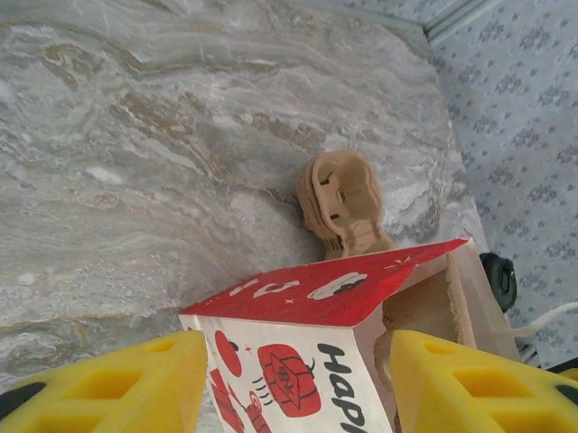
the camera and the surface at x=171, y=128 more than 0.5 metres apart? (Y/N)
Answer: N
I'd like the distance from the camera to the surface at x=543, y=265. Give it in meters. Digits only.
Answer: 0.716
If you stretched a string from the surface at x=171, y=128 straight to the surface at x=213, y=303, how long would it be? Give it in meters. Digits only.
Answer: 0.203
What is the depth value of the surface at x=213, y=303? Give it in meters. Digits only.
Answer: 0.334
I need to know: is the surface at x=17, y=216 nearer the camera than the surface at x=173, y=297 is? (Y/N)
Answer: Y
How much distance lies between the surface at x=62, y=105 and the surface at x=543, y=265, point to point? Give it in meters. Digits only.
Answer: 0.850
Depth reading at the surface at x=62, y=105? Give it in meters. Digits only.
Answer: 0.342
